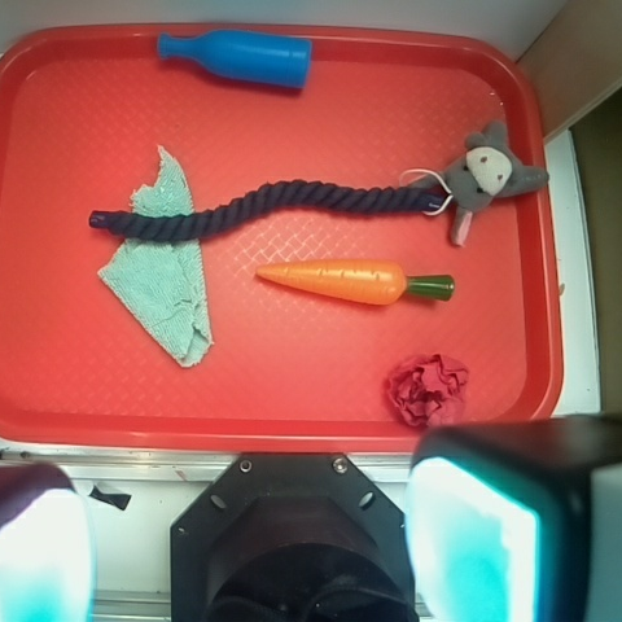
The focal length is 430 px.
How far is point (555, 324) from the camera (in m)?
0.29
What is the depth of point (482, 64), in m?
0.30
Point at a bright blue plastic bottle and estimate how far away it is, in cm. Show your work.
Position in the image: (237, 58)
Edges: (157, 45), (310, 65)
Span in pixels = sqrt((310 - 157)^2 + (65 - 45)^2) = 154 px
Physical span ≈ 10.9 cm
Distance from the camera = focal length * physical span / span in pixels = 430 * 10.9 / 154 = 30.4 cm
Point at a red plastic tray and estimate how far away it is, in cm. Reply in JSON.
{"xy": [250, 390], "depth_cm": 28.6}
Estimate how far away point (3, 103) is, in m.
0.30
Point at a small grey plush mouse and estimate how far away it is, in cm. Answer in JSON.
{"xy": [489, 172], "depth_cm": 26.8}
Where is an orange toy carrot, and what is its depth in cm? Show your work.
Position in the image: (346, 280)
Edges: (255, 273), (454, 289)
Span in pixels = sqrt((454 - 255)^2 + (289 - 273)^2) = 200 px
Physical span ≈ 13.1 cm
Distance from the camera = focal length * physical span / span in pixels = 430 * 13.1 / 200 = 28.2 cm
